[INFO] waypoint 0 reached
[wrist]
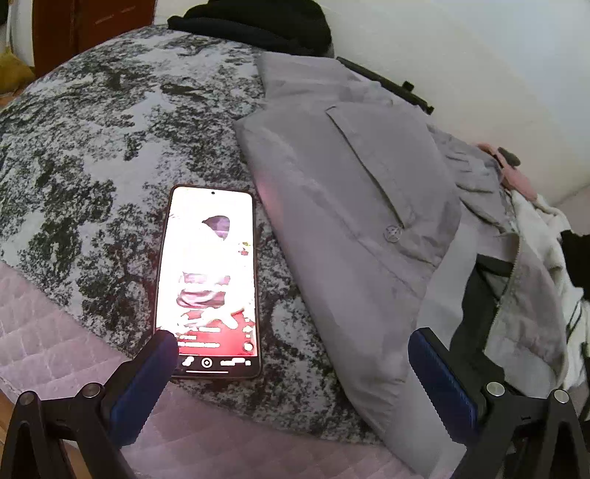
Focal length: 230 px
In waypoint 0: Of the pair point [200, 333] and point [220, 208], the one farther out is point [220, 208].
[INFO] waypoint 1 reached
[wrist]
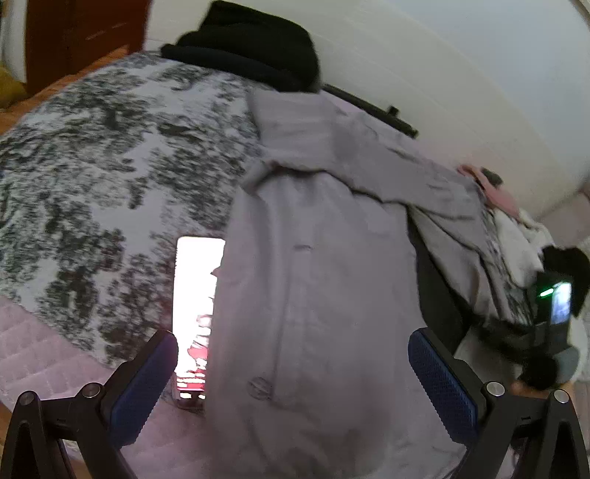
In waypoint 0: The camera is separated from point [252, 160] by 0.215 meters.
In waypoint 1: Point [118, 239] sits 0.179 meters from the camera.
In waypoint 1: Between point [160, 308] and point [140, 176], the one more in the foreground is point [160, 308].
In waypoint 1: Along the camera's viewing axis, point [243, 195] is 0.259 meters out.
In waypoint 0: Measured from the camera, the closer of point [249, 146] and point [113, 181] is point [113, 181].
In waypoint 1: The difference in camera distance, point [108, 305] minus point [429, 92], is -0.384 meters.
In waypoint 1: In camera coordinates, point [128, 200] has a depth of 0.198 meters.
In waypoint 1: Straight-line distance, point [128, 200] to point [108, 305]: 0.108 meters.
